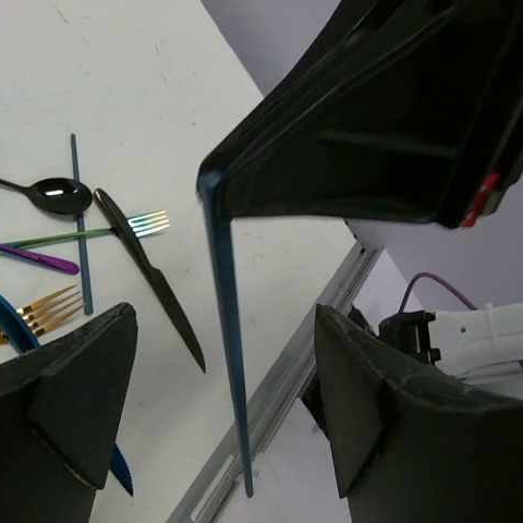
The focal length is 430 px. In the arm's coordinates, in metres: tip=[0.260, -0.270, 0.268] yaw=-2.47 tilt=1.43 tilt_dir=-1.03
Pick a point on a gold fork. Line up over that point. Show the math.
Gold fork: pixel (47, 313)
Going straight down, the gripper lands at: (5, 406)
Gap right in the picture ~ 0.014 m
Gap up in the picture ~ 0.078 m
Picture right, in the arm's axes = (cos(yaw), sin(yaw)) = (cos(-2.47), sin(-2.47)) = (-0.783, -0.622)
Picture up, in the arm's axes = (-sin(yaw), cos(yaw)) = (0.622, -0.783)
Move = gap right * picture right + gap up * picture up = 0.014 * (-0.783, -0.622) + 0.078 * (0.622, -0.783) = (0.038, -0.070) m
Target = tip + move = (0.260, -0.270) + (0.038, -0.070) = (0.298, -0.340) m
Distance to move = sqrt(0.038**2 + (-0.070)**2) = 0.080 m
Lined up to begin with (within 0.02 m)? 0.080 >= 0.02, so no
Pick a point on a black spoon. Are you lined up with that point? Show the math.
Black spoon: pixel (67, 196)
Going straight down, the gripper lands at: (5, 406)
Gap right in the picture ~ 0.003 m
Gap up in the picture ~ 0.187 m
Picture right, in the arm's axes = (cos(yaw), sin(yaw)) = (cos(-2.47), sin(-2.47)) = (-0.783, -0.622)
Picture up, in the arm's axes = (-sin(yaw), cos(yaw)) = (0.622, -0.783)
Move = gap right * picture right + gap up * picture up = 0.003 * (-0.783, -0.622) + 0.187 * (0.622, -0.783) = (0.114, -0.148) m
Target = tip + move = (0.260, -0.270) + (0.114, -0.148) = (0.374, -0.418) m
Distance to move = sqrt(0.114**2 + (-0.148)**2) = 0.187 m
Lined up (within 0.02 m)? 0.187 >= 0.02, so no
